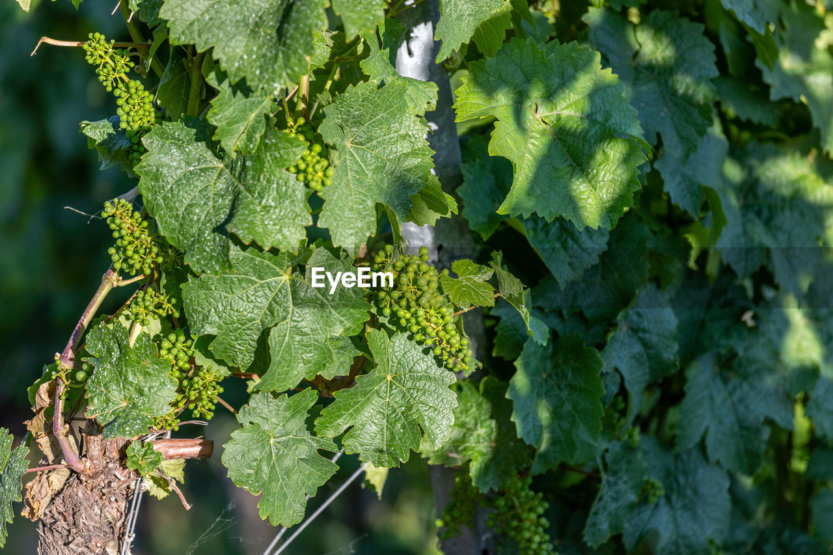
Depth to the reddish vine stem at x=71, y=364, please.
54.4 centimetres.
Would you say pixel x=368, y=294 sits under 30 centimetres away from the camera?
No.
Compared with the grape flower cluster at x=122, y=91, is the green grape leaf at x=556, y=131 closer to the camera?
No.
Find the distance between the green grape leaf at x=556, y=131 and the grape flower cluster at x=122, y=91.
30.4 centimetres.
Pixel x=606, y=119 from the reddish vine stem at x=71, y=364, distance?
41.8 centimetres.
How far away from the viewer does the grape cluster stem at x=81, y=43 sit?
52.2 centimetres.
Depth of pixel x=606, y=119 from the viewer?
59.5 centimetres.
